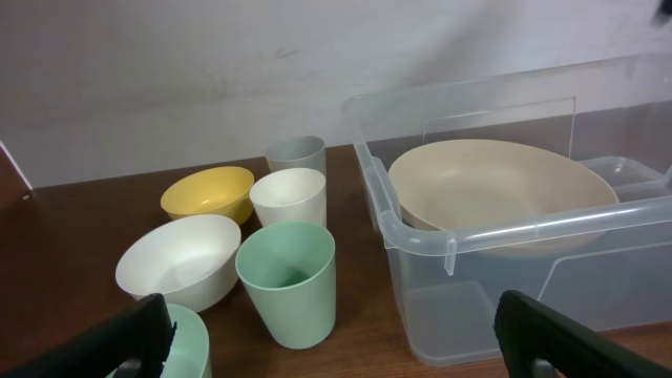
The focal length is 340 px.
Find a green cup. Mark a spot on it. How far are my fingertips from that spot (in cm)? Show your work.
Where the fingertips would meet: at (334, 310), depth ≈ 9.5 cm
Green cup: at (286, 258), depth ≈ 29.5 cm
Ahead = object depth - fingertip depth = 29.5 - 9.5 = 20.0 cm
Right of the fingertips ≈ -4.4 cm
Down from the fingertips ≈ 2.6 cm
Total distance = √(ahead² + right² + down²) = √(20.0² + (-4.4)² + 2.6²) = 20.6 cm
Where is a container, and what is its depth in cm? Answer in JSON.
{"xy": [586, 110], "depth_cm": 42.1}
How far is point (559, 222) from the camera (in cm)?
16.6
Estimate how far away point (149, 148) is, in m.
0.599
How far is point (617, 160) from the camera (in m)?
0.446
